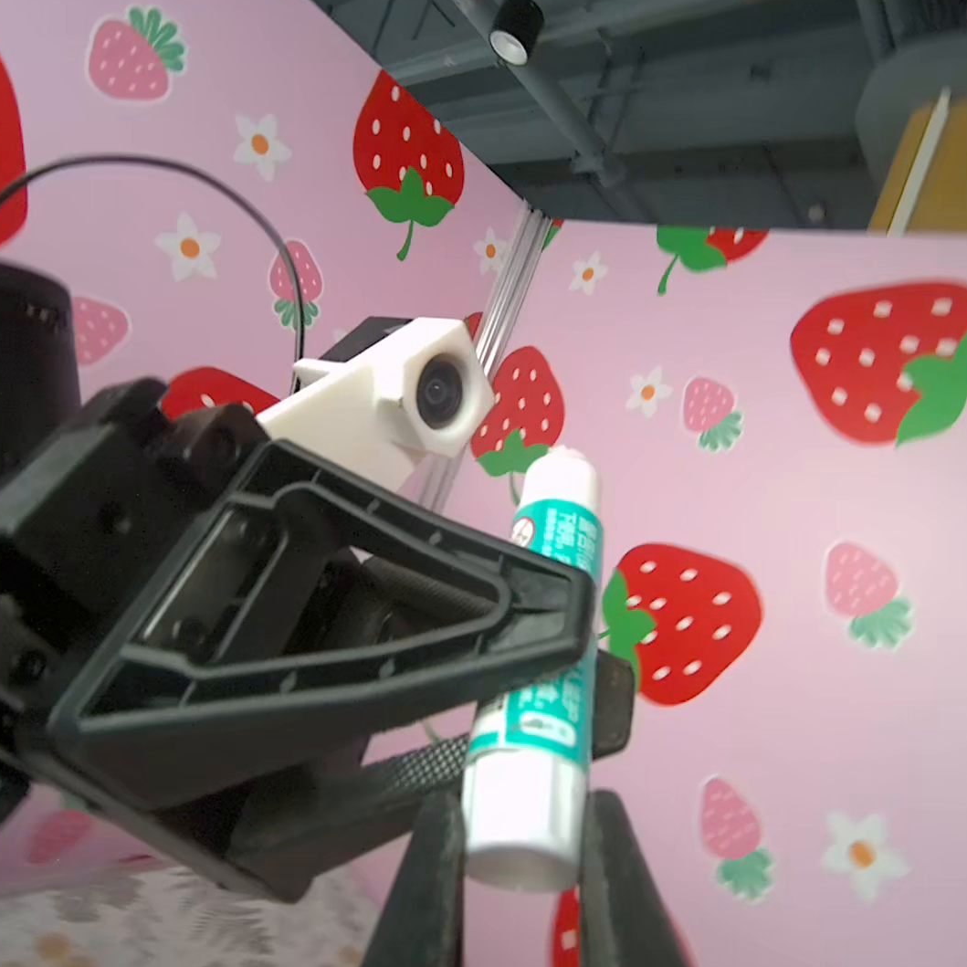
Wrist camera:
Lining up the fingers on the glue stick means moving them 0.000 metres right and 0.016 metres up.
